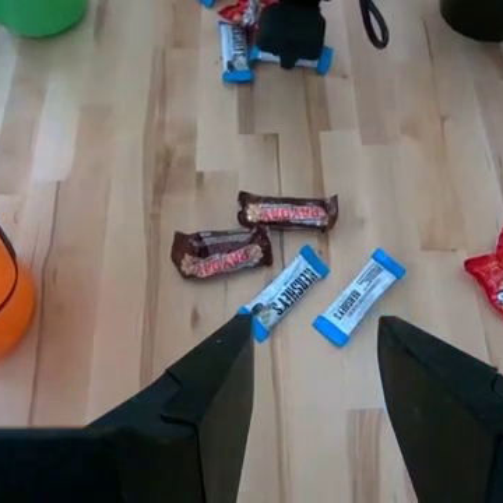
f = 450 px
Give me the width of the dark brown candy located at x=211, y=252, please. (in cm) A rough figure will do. About 4 centimetres, judging by the image.
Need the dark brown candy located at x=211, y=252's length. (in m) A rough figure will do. Estimated 0.09 metres.
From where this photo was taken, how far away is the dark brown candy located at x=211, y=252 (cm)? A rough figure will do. Depth: 42 centimetres.
